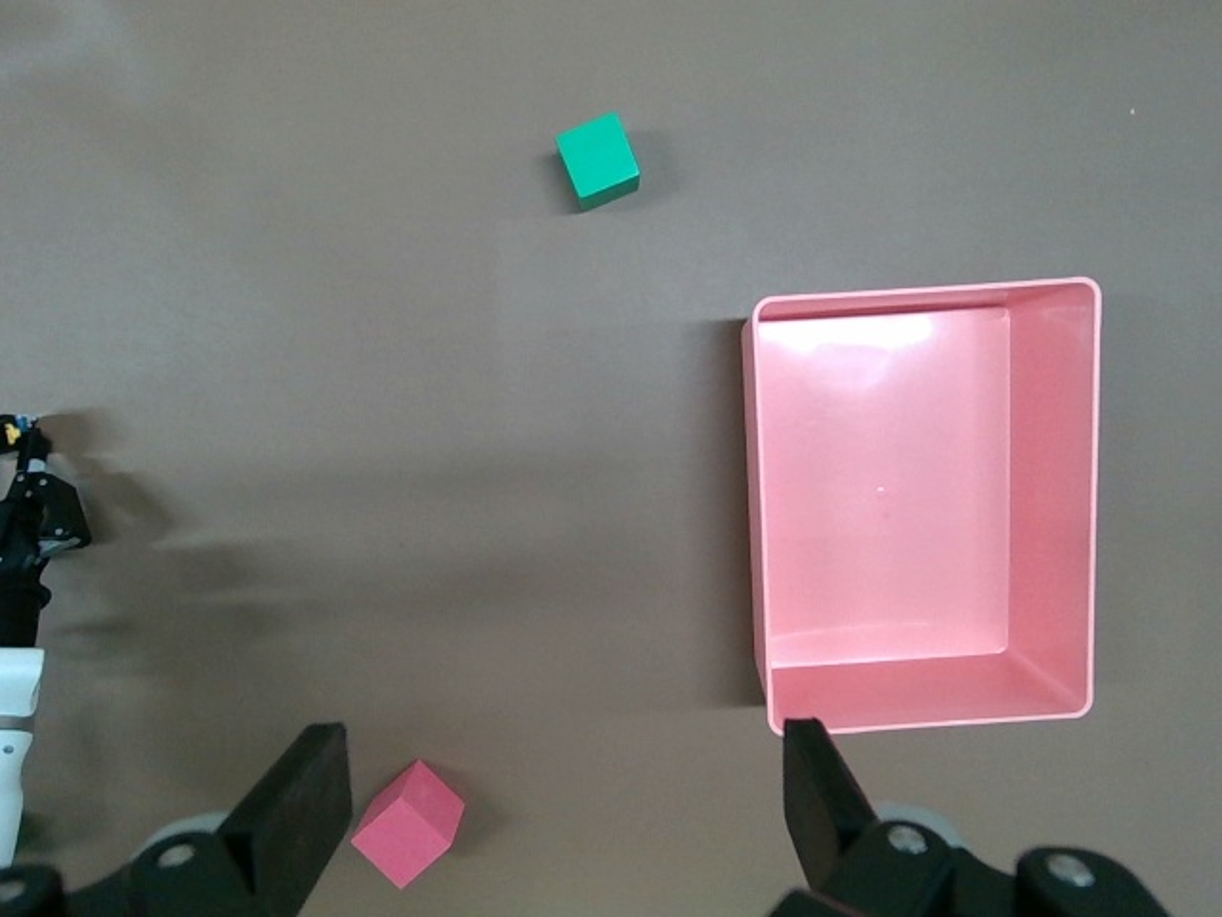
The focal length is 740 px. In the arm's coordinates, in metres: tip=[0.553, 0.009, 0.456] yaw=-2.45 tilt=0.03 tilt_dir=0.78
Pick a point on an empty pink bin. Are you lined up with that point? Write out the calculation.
Empty pink bin: pixel (755, 497)
Spot straight below the gripper: (611, 467)
Error right in the image ≈ 0.113 m
Error up in the image ≈ -0.020 m
Image right, in the arm's axes = (cos(yaw), sin(yaw)) = (cos(-2.45), sin(-2.45)) = (-0.770, -0.638)
Image up, in the arm's axes = (-sin(yaw), cos(yaw)) = (0.638, -0.770)
Move = error right · image right + error up · image up = 0.113 · (-0.770, -0.638) + (-0.020) · (0.638, -0.770) = (-0.100, -0.057) m
Goal = tip + move = (0.553, 0.009) + (-0.100, -0.057) = (0.453, -0.048) m
Length of the move = √((-0.100)² + (-0.057)²) = 0.115 m
Lined up (within 0.02 m)? 0.115 ≥ 0.02, so no
